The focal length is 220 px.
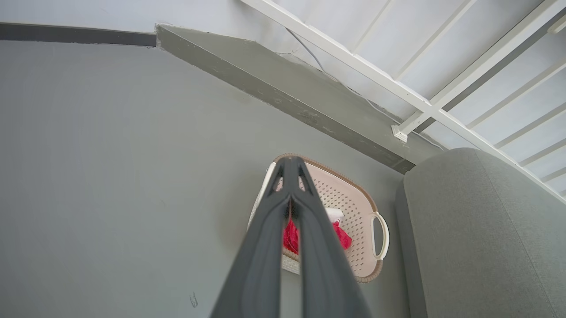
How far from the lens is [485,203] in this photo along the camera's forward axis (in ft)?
1.42

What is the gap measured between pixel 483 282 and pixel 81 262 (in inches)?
27.10

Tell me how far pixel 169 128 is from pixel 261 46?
503mm

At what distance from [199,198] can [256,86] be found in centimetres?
41.4

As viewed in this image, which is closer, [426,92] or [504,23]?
[504,23]

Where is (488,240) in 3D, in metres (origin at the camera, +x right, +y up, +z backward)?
(0.399, -0.174, -0.390)

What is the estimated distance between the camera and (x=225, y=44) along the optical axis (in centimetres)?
73.0

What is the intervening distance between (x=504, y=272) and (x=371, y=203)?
0.827 feet

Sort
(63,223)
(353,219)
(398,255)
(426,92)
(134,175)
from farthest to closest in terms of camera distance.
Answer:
(426,92) > (398,255) > (353,219) > (134,175) > (63,223)

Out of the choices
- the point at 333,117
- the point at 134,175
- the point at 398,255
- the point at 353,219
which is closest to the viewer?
the point at 134,175

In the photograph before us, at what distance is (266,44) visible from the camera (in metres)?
0.88

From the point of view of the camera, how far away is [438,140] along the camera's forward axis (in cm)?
105.5

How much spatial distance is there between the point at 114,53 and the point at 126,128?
0.28 metres

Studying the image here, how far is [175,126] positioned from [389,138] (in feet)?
2.51

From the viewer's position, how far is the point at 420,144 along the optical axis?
0.95 meters

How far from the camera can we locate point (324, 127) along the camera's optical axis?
779 mm

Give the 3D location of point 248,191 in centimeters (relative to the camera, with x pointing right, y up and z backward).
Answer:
(-8.0, -10.0, -53.0)

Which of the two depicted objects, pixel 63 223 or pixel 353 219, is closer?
pixel 63 223

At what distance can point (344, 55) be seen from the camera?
71.4 centimetres

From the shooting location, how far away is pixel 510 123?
79.0 centimetres

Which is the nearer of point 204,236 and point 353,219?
point 204,236

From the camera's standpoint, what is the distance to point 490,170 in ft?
1.57

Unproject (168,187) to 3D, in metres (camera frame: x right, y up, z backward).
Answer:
(-0.240, -0.079, -0.454)
